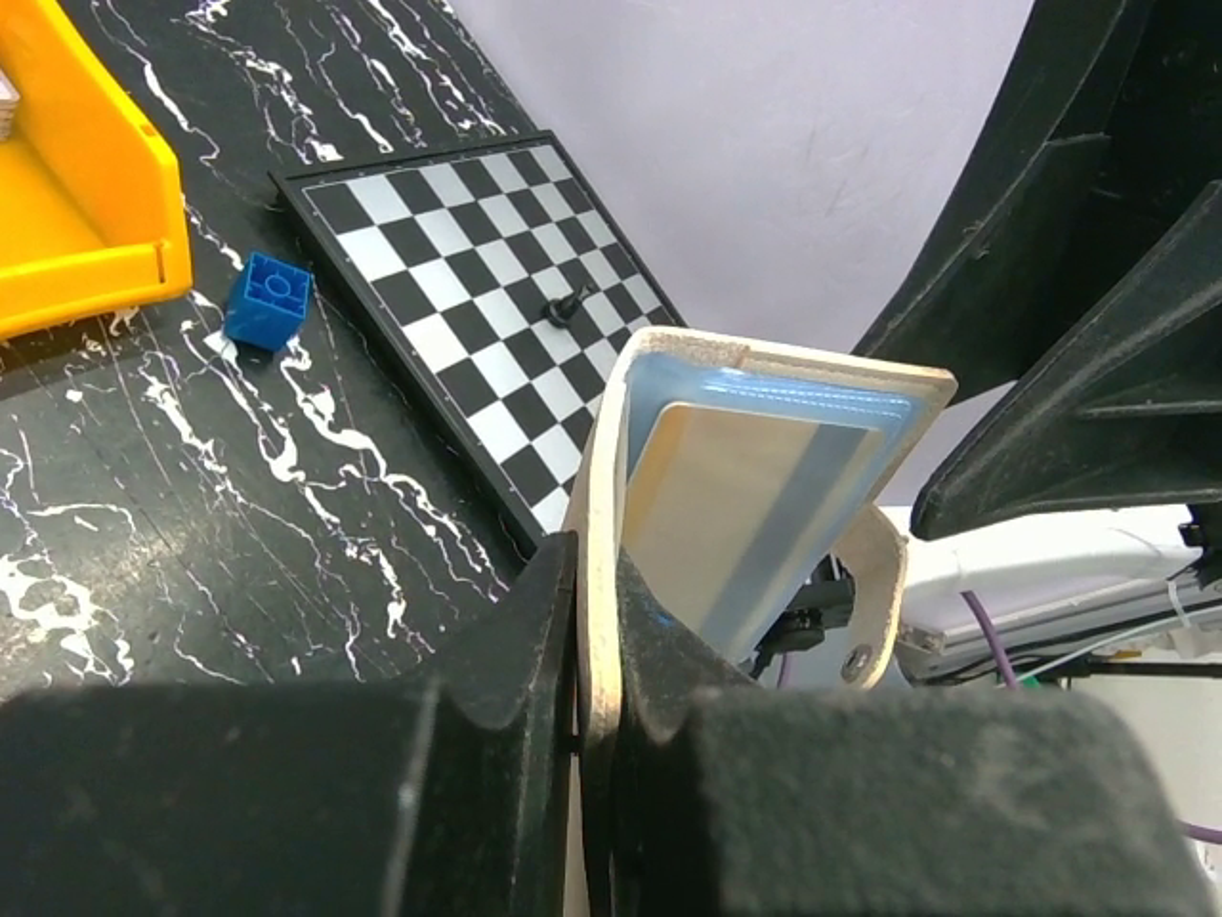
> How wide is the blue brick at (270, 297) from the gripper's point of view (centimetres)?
4.0 centimetres
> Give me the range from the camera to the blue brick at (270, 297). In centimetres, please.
40.0 centimetres
